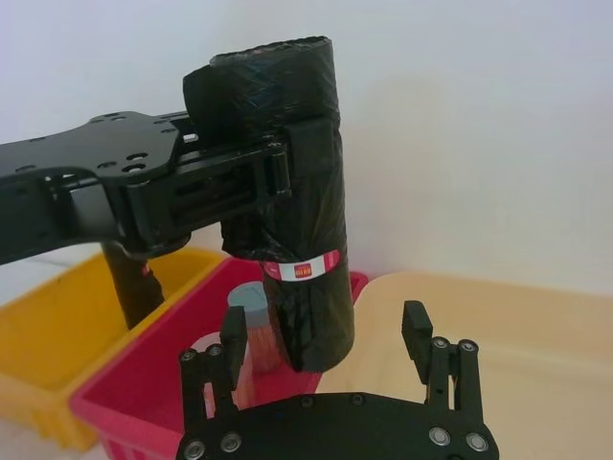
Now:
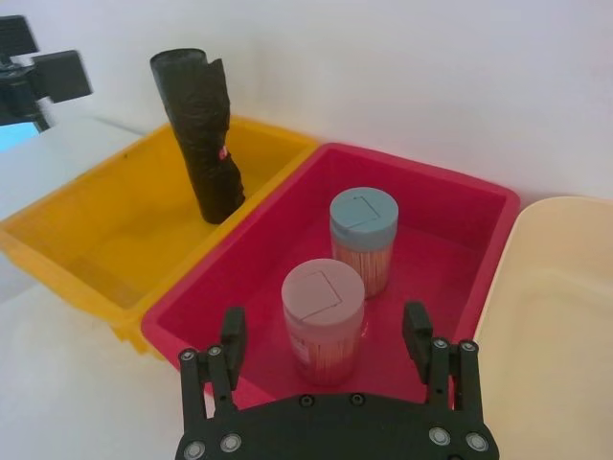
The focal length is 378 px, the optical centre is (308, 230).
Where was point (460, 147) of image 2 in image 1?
hidden
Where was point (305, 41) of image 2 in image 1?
hidden
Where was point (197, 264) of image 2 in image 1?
[122, 351]
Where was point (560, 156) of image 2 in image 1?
[387, 246]
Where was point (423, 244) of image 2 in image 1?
hidden
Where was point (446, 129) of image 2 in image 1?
hidden
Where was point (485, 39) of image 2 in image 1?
hidden
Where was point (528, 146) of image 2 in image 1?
[366, 241]
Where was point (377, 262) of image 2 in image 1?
[268, 335]
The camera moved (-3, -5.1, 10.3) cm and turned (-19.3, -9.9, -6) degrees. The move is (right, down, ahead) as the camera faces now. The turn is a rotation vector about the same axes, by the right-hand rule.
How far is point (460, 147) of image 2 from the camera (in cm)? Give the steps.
Same point in image 1: hidden, so can't triangulate
Estimated depth ≈ 33.6 cm
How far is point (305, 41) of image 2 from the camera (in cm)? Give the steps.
Same point in image 1: hidden, so can't triangulate
Estimated depth ≈ 35.5 cm
